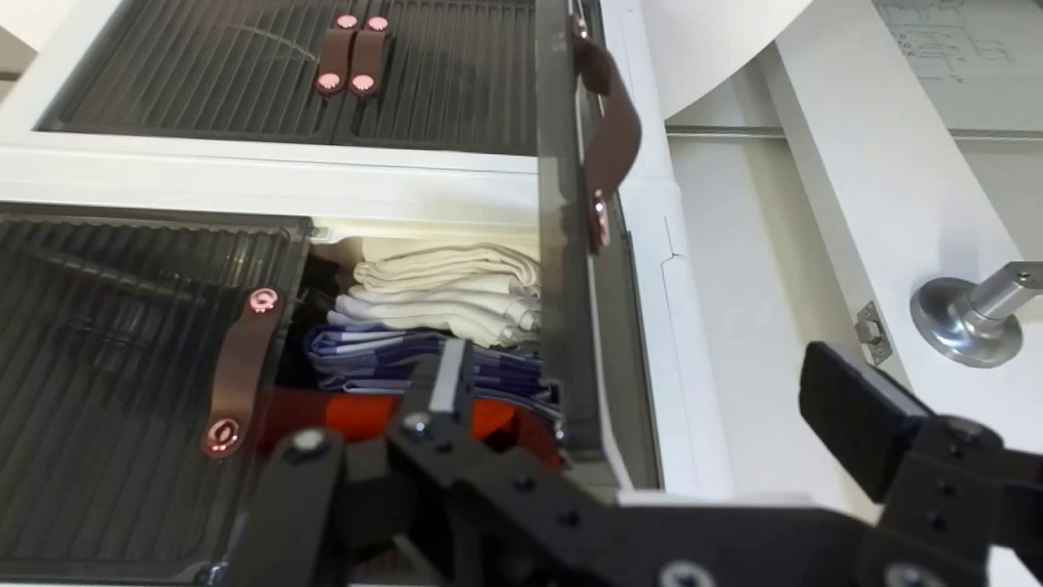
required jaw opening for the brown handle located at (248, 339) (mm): 21
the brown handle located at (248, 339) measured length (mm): 92
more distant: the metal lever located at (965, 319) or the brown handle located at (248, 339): metal lever
